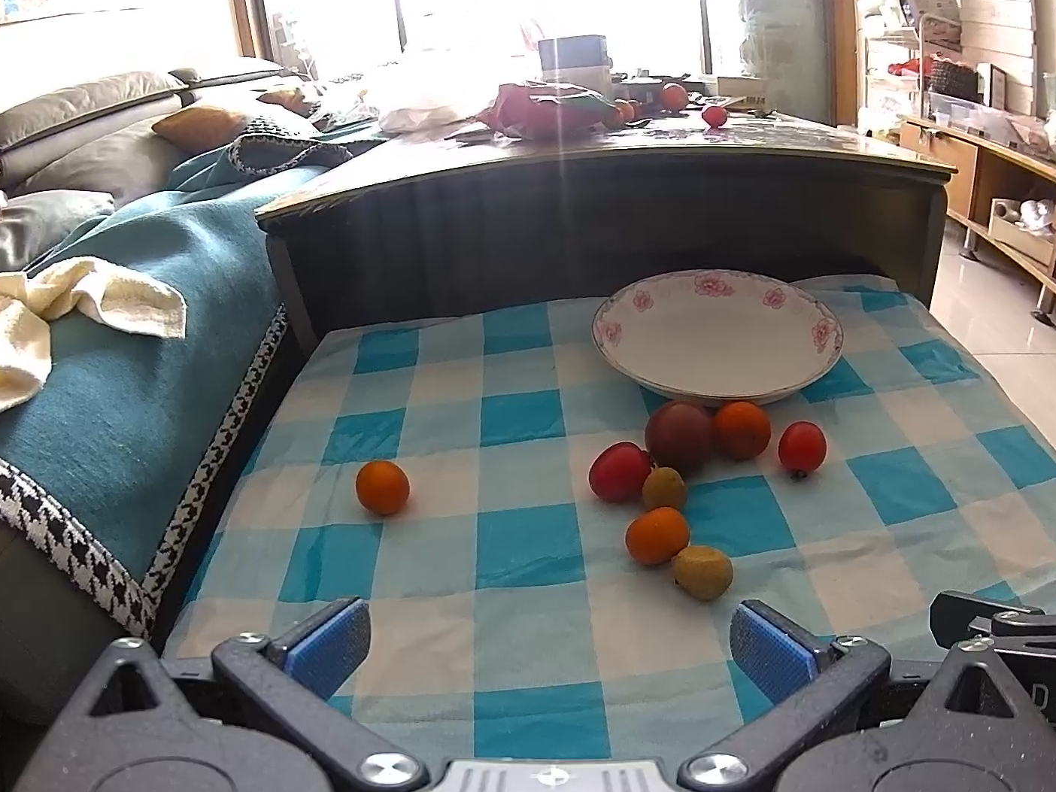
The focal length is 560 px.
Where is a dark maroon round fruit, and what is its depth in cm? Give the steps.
Pixel: (678, 434)
Endpoints: (648, 423), (714, 450)
Size in the image = √((714 - 648)² + (450 - 423)²) = 71 px
Real size ≈ 4.0 cm
Distance = focal length · real size / size in the image = 560 · 4.0 / 71 = 31.5 cm
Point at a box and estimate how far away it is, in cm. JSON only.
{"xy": [999, 230], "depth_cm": 101.4}
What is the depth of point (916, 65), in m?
1.290
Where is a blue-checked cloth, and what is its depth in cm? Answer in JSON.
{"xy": [519, 638], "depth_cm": 25.1}
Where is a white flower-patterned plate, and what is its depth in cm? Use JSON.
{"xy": [699, 335], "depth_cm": 41.1}
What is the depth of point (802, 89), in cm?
214.9
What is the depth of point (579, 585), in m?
0.270
